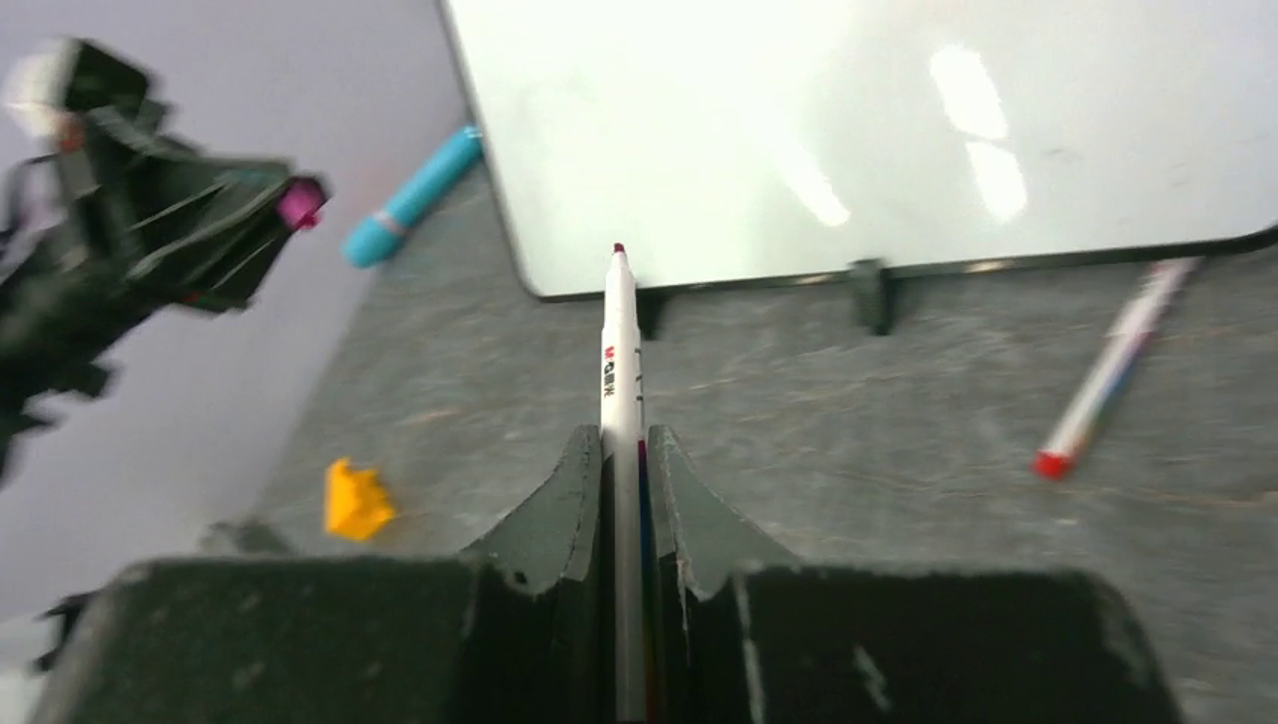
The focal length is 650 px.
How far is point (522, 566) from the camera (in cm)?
7.0
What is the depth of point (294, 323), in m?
0.765
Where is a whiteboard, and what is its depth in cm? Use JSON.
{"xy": [769, 139], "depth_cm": 31.3}
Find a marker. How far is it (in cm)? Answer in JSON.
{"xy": [1138, 317], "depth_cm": 24.1}
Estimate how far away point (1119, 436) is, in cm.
23.7
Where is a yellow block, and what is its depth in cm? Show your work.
Location: (357, 506)
Edges: (360, 471), (360, 540)
Span in the image = 540 - 471 = 69 px
Real span ~ 5.7 cm
Distance = focal length * real span / span in the image = 650 * 5.7 / 69 = 53.7 cm
